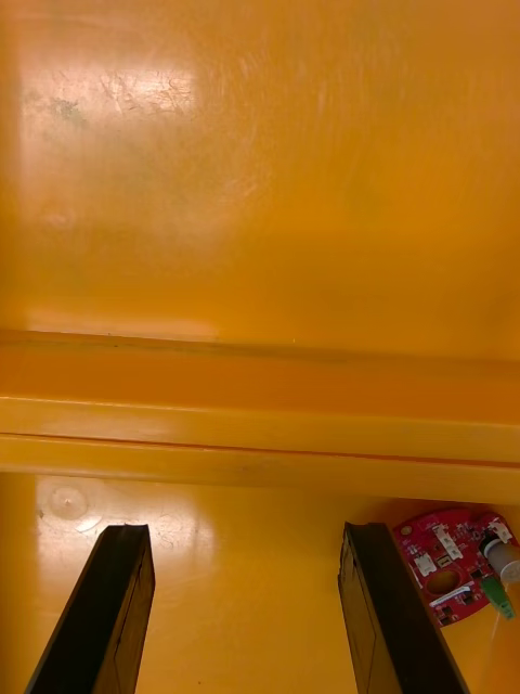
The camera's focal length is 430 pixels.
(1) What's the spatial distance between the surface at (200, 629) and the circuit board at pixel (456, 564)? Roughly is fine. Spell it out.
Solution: Six inches
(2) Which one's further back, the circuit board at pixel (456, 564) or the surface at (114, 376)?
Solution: The circuit board at pixel (456, 564)
